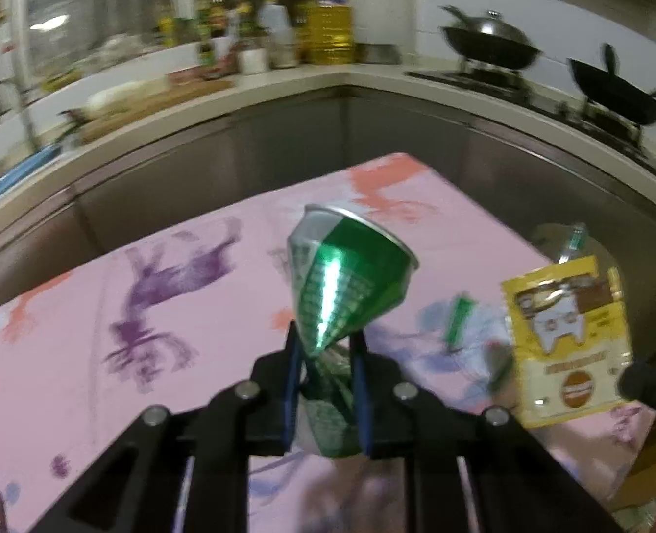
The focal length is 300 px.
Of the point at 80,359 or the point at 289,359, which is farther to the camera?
the point at 80,359

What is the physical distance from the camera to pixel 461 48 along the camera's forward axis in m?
0.610

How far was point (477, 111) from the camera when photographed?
1.783 feet

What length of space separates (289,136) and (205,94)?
0.822 feet

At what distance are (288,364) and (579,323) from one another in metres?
0.167

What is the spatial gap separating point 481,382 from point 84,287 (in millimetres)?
485

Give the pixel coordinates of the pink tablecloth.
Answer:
[173,345]

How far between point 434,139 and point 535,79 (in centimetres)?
60.2

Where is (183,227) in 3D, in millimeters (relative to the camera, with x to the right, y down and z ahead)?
(-209, -56, 400)

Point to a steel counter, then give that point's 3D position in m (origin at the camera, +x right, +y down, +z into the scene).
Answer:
[369, 115], at (0.117, -0.425, 0.772)

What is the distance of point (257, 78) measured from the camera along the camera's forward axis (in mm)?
703

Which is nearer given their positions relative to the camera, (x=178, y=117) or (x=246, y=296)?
(x=246, y=296)

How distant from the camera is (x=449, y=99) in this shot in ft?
1.890

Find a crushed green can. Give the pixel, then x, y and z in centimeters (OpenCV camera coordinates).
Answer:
[344,281], at (0.5, 0.4, 8.4)

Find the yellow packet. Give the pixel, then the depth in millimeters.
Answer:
[567, 340], 133 millimeters

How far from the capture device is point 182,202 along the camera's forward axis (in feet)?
1.957

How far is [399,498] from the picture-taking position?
169 millimetres

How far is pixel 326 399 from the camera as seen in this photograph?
94mm

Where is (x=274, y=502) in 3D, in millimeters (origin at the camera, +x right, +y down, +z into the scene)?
(-39, 172, 168)

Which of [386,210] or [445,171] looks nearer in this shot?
[386,210]

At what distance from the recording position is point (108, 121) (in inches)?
18.54
